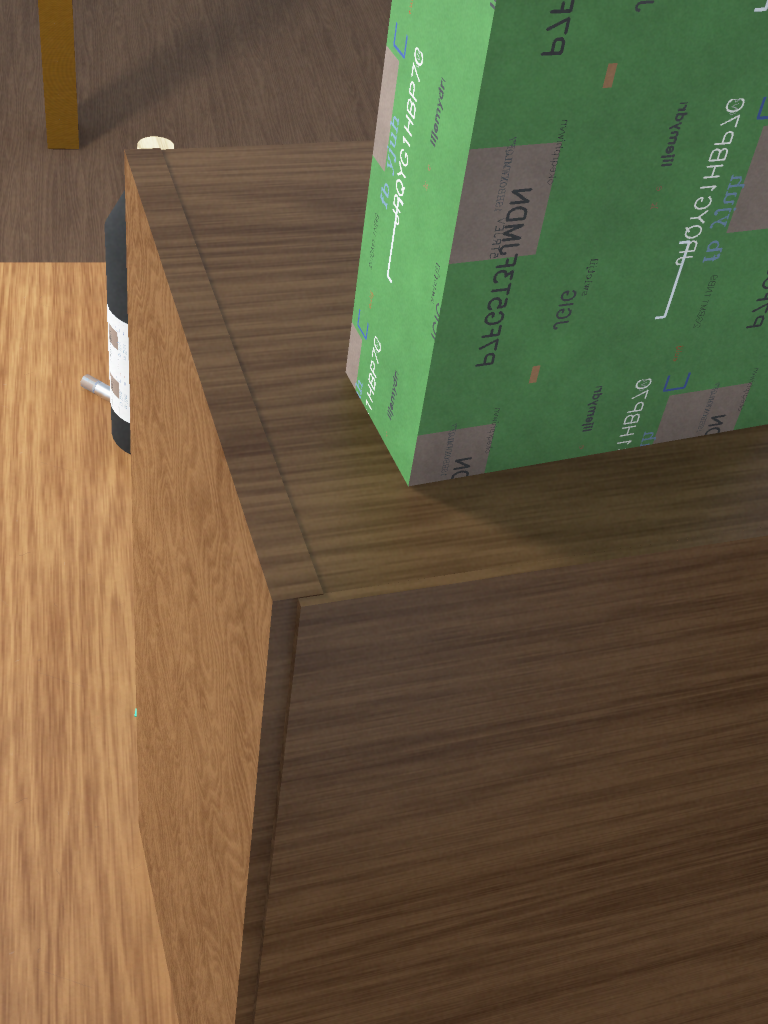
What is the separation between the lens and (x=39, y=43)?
10.806 feet

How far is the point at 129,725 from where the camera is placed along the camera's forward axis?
3.368 ft

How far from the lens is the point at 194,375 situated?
479 millimetres

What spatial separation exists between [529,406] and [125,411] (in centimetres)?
83.7

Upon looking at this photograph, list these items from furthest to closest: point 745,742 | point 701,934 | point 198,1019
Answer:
point 198,1019
point 701,934
point 745,742

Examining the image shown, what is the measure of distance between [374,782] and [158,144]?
0.738 meters

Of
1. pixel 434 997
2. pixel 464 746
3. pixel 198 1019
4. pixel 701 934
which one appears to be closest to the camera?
pixel 464 746

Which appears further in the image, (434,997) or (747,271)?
(434,997)

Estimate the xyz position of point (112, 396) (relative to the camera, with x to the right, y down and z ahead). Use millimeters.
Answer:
(-258, -110, 1226)

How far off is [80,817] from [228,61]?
2771 mm

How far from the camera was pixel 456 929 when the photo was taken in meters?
0.592

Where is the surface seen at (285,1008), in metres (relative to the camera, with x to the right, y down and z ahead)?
(-0.045, 0.229, 0.595)

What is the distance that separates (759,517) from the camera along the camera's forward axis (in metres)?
0.453

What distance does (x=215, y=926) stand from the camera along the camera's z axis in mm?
620

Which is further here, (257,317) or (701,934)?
(701,934)

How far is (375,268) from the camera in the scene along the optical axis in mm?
436

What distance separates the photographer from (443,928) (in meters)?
0.587

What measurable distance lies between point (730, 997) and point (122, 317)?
2.424 feet

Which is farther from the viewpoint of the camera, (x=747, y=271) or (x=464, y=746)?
(x=464, y=746)

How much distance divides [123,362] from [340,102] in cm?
227.0

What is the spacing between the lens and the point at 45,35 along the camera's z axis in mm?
2740

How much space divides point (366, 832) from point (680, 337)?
22.4 centimetres

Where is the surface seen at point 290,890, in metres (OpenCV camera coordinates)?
(-0.038, 0.152, 0.519)
